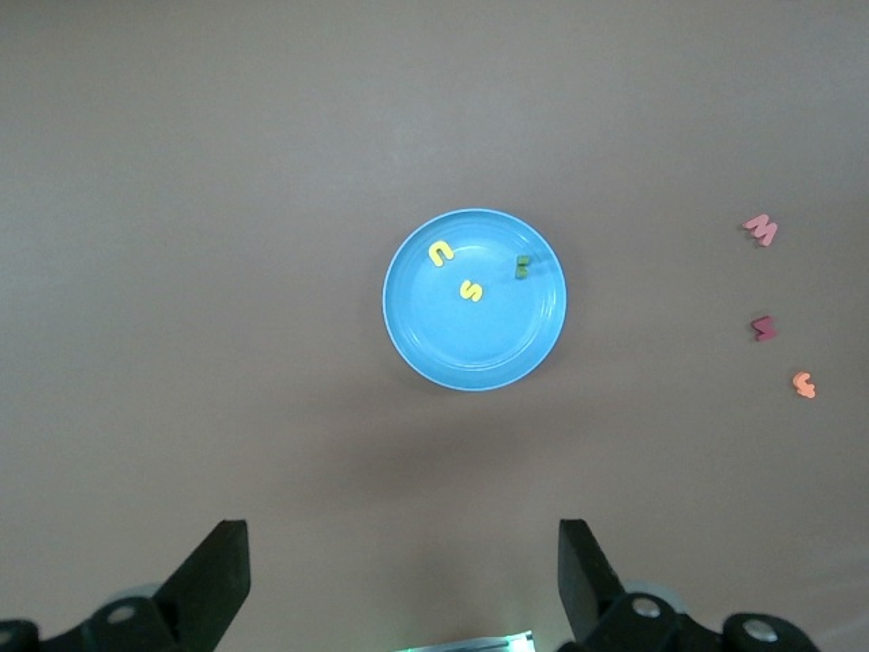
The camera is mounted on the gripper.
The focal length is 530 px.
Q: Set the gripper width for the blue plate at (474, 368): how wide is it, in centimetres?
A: 19.8 centimetres
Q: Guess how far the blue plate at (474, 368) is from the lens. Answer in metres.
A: 0.591 metres
